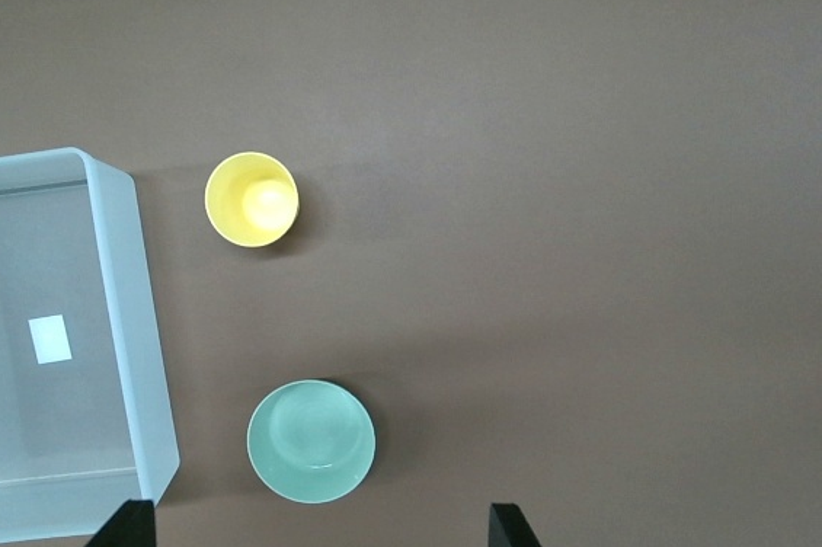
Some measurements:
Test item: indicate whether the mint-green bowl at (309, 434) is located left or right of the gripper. Left.
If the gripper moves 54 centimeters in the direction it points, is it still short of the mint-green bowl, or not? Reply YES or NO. NO.
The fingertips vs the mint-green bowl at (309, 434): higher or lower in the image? Lower.
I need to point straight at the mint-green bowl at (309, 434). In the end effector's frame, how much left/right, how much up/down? Left by 4.3 centimeters, down by 11.2 centimeters.
